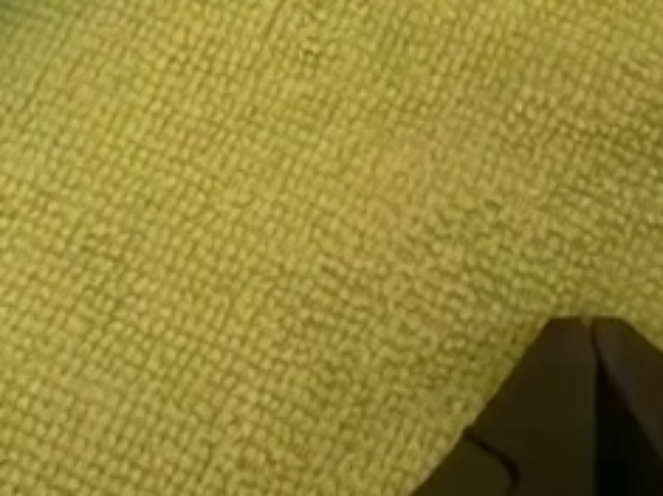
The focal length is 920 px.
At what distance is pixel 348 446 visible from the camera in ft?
0.354

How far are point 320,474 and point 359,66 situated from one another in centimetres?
4.9

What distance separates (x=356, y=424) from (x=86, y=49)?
0.187 ft

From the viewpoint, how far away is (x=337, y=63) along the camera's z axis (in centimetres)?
11.5

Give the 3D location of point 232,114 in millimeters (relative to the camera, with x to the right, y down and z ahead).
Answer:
(-11, -17, 115)

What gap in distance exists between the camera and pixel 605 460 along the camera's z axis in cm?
8.4

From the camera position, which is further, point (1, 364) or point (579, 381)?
point (1, 364)

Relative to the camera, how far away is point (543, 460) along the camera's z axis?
0.225ft

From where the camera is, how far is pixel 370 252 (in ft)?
0.363

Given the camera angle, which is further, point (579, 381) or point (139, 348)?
point (139, 348)

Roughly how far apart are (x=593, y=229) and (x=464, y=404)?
2.6cm

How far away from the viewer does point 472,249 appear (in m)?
0.109

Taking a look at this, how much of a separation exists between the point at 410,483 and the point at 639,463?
0.036 metres

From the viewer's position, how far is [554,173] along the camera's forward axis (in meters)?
0.109

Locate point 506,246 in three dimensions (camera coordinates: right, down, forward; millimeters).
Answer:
(21, 0, 108)

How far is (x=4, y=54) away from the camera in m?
0.121

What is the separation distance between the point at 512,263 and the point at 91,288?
0.050m

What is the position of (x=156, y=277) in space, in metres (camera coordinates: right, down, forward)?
(-0.020, 0.003, 0.114)

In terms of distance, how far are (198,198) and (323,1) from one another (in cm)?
2.9

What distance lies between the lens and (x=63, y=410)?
4.44 inches
